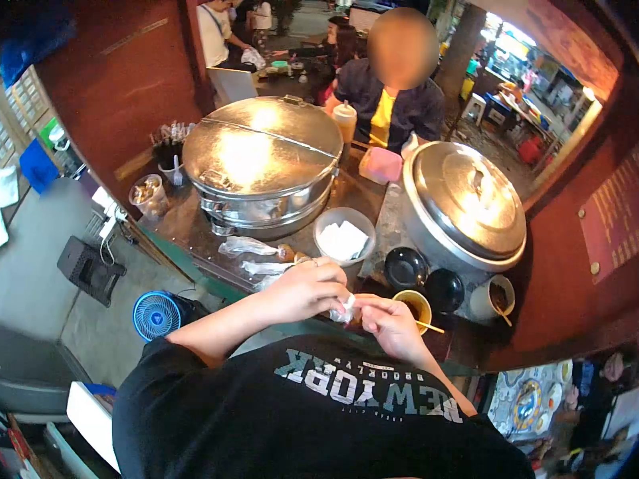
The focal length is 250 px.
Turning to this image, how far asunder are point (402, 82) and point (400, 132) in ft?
0.688

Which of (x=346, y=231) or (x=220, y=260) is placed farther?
(x=346, y=231)

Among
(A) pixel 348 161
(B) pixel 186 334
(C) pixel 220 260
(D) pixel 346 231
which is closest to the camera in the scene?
(B) pixel 186 334

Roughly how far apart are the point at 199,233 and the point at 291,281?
1.435ft

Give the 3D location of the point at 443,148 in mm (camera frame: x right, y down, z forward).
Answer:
(354, -263, 605)

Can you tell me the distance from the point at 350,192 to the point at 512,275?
56.7 cm

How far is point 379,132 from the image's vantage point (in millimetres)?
901

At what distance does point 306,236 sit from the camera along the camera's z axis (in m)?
0.671

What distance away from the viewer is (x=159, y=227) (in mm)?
630

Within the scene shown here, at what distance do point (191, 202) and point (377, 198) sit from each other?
0.576m

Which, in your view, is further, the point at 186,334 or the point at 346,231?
the point at 346,231

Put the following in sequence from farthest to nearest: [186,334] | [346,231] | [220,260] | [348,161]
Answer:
[346,231] → [348,161] → [220,260] → [186,334]

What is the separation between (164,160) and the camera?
62.9 cm

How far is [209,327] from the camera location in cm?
30.3

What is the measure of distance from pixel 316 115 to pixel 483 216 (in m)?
0.495

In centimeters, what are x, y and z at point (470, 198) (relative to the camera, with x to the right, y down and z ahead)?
(36.4, -10.4, 50.9)

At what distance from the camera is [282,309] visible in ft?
1.005

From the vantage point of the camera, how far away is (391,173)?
2.475ft

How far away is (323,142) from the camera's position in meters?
0.555

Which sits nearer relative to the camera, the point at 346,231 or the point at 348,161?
the point at 348,161

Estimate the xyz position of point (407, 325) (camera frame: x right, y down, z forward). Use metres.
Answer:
(0.130, 0.126, 0.331)

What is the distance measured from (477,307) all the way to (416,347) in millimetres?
391

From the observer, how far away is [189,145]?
1.657 feet
